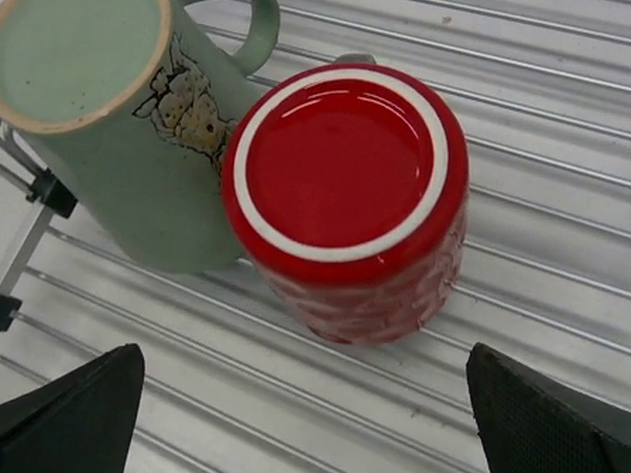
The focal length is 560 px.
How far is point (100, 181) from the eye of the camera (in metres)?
0.205

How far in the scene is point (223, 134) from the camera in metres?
0.219

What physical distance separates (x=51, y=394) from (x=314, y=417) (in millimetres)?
190

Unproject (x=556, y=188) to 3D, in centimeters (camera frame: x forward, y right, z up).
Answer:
(29.6, 12.7, 2.5)

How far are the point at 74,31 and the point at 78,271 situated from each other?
0.183m

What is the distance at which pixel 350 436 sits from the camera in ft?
0.892

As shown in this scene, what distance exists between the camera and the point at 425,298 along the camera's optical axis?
20.3cm

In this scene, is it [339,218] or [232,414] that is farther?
[232,414]

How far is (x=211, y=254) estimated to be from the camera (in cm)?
25.8

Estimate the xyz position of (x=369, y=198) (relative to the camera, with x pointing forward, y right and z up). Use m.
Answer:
(0.175, 0.017, 0.012)

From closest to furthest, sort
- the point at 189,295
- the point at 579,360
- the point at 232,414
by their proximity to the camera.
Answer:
the point at 579,360 < the point at 232,414 < the point at 189,295

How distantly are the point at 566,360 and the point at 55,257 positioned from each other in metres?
0.299

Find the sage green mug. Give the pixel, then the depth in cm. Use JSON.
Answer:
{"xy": [113, 106], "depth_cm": 17.8}

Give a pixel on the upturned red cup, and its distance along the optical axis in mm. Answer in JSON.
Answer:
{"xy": [345, 206], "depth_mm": 175}

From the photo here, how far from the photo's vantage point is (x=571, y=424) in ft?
0.300

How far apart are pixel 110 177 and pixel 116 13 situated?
0.055m

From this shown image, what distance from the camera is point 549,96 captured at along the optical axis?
12.44 inches

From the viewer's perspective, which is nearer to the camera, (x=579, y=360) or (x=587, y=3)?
(x=579, y=360)

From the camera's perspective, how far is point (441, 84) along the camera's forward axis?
0.332 meters
